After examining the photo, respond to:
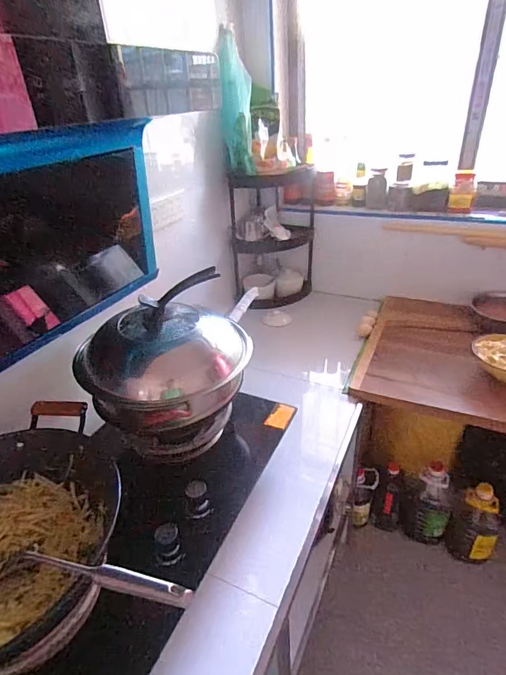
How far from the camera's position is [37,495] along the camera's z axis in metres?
0.683

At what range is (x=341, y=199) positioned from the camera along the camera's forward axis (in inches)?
61.73

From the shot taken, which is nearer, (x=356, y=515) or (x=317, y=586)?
(x=317, y=586)

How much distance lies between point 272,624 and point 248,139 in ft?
4.219

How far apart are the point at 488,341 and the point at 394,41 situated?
3.391 ft

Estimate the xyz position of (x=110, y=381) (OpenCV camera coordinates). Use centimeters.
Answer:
(-27.2, 8.4, 77.6)

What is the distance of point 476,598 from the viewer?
148.9 centimetres

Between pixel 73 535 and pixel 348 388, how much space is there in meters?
0.787

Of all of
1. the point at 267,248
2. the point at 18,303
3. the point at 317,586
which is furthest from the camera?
the point at 267,248

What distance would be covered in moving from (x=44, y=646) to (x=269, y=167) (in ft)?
4.474

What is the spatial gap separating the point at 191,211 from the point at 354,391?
2.436 feet

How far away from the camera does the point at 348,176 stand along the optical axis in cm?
156.2

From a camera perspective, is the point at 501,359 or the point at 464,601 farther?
the point at 464,601

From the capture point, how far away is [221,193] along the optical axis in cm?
139.9

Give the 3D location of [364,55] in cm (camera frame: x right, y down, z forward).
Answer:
(38.5, -97.5, 140.8)

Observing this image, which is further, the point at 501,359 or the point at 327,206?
the point at 327,206

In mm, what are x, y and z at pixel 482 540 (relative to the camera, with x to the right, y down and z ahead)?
(765, 677, 1356)

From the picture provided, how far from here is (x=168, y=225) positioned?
3.967 ft

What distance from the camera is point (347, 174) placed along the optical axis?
61.49 inches

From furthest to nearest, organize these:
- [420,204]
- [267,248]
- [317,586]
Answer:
[267,248] > [420,204] > [317,586]

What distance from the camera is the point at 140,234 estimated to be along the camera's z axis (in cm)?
99.5

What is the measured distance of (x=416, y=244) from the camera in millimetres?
1508

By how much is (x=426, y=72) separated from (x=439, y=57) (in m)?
0.052
